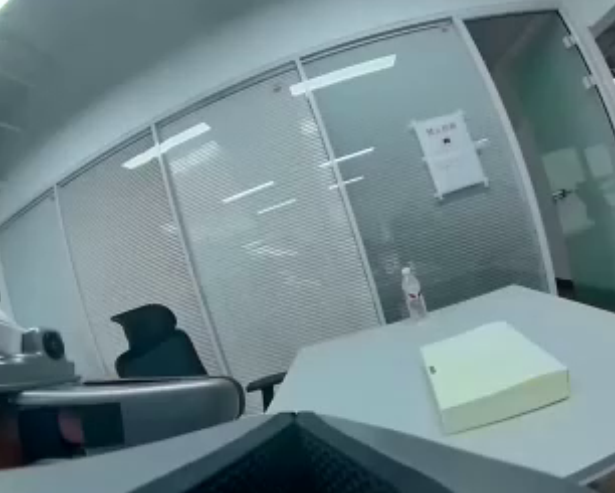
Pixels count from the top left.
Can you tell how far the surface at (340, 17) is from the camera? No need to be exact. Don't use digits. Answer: One hundred seventy-seven centimetres
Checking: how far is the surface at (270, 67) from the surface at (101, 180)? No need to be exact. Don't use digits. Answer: One hundred forty-four centimetres
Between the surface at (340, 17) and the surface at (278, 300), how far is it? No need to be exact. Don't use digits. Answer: One hundred eighty-eight centimetres
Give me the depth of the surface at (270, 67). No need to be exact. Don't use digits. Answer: One hundred seventy-eight centimetres
